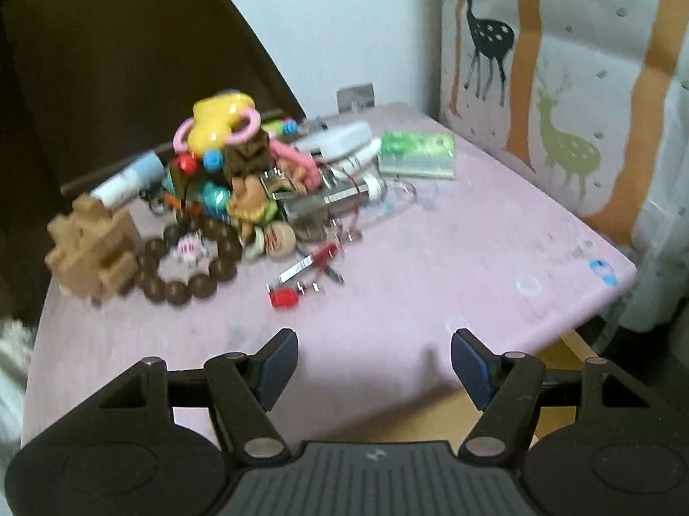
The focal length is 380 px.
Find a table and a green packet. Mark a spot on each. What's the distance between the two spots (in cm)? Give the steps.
Table: pixel (480, 263), depth ~ 25.8 cm
Green packet: pixel (417, 155), depth ~ 34.1 cm
Gap across the image ~ 10.2 cm
Depth gap = 34.1 - 25.8 = 8.3 cm
Total distance = sqrt(gap across the image**2 + depth gap**2) = sqrt(10.2**2 + 8.3**2) = 13.2 cm
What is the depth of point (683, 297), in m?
0.289
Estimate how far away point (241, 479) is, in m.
0.049
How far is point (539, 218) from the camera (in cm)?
29.5
